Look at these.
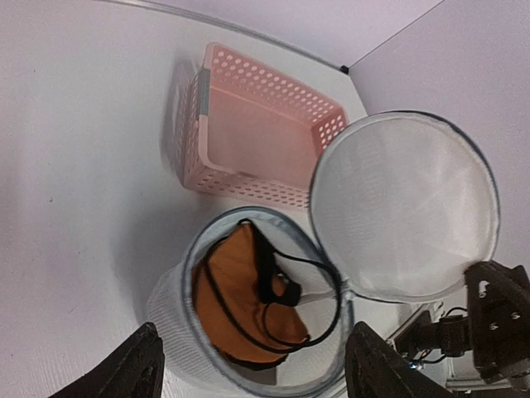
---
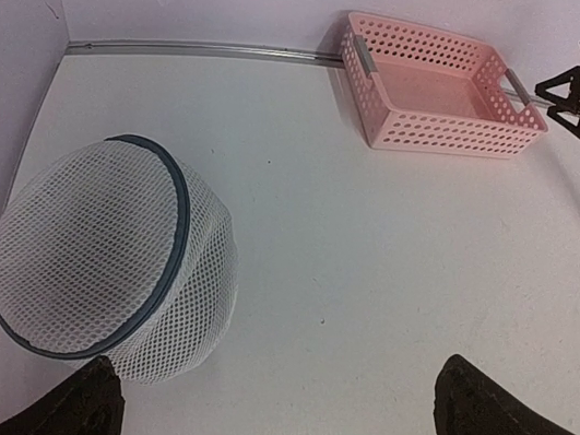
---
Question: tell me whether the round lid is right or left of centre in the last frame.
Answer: Left

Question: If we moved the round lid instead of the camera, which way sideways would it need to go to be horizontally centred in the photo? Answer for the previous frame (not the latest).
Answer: Left

